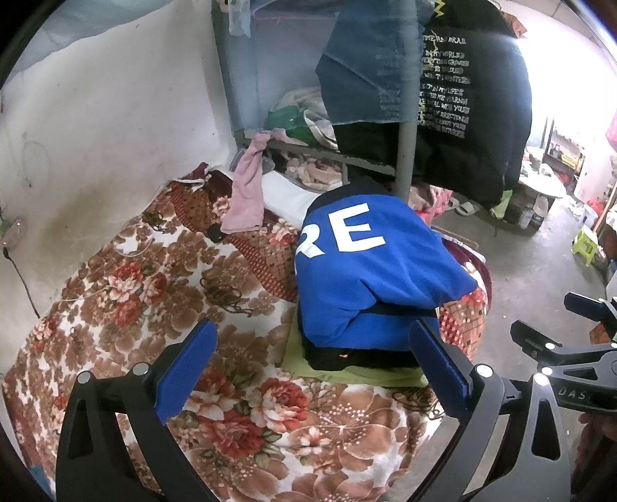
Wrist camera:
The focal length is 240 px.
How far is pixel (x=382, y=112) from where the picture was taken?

58.4 cm

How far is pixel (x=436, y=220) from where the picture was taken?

170.2 cm

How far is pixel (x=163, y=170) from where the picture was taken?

89.6 cm

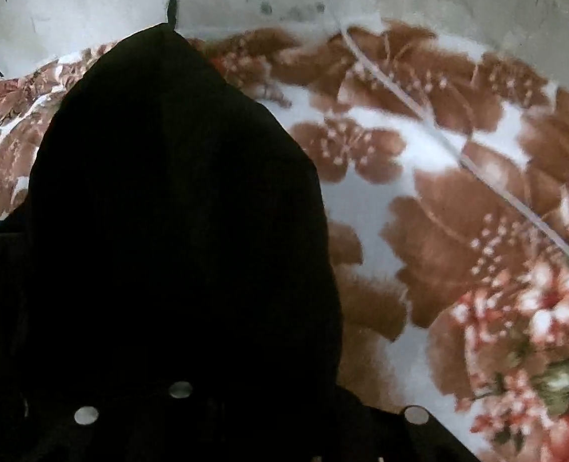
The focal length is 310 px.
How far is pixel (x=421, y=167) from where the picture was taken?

22.2 cm

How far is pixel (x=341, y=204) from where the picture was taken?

22.0 cm

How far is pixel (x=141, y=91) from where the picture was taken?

11.0 cm

